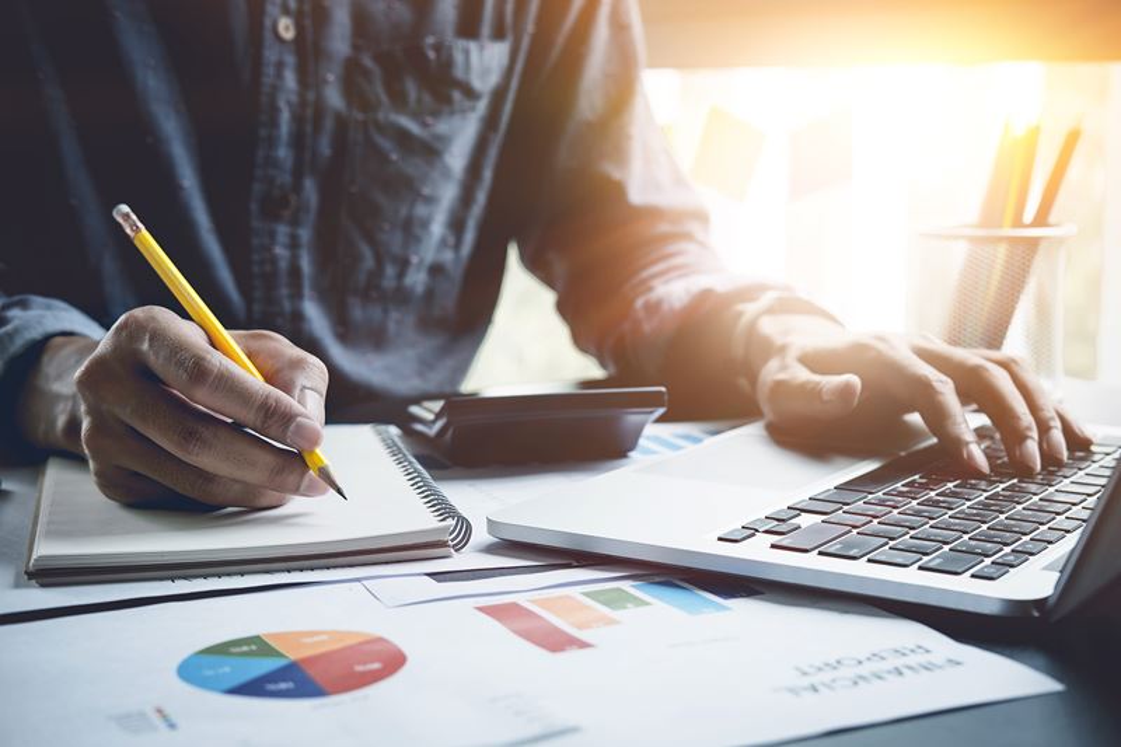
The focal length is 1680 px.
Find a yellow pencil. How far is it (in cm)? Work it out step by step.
Location: (206, 320)
Opposite edges: (117, 208), (344, 499)
Apparent size = sqrt((344 - 117)^2 + (499 - 208)^2) = 369 px
Physical size: about 15.3 cm
Distance = focal length * physical size / apparent size = 1680 * 15.3 / 369 = 69.7 cm
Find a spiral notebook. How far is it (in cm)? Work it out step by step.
Location: (248, 536)
Opposite edges: (30, 548), (454, 506)
Apparent size = sqrt((454 - 30)^2 + (548 - 506)^2) = 426 px
Physical size: about 16.8 cm
Distance = focal length * physical size / apparent size = 1680 * 16.8 / 426 = 66.3 cm
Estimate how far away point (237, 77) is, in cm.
105.1
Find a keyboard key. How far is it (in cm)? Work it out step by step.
Location: (891, 473)
Opposite edges: (842, 489), (936, 454)
Apparent size = sqrt((936 - 842)^2 + (489 - 454)^2) = 100 px
Physical size: about 4.5 cm
Distance = focal length * physical size / apparent size = 1680 * 4.5 / 100 = 75.6 cm
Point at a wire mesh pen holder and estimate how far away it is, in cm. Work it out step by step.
Location: (994, 290)
Opposite edges: (912, 264), (1061, 314)
Apparent size = sqrt((1061 - 912)^2 + (314 - 264)^2) = 157 px
Physical size: about 9.9 cm
Distance = focal length * physical size / apparent size = 1680 * 9.9 / 157 = 105.9 cm
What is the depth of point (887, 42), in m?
1.10
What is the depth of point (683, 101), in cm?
144.3
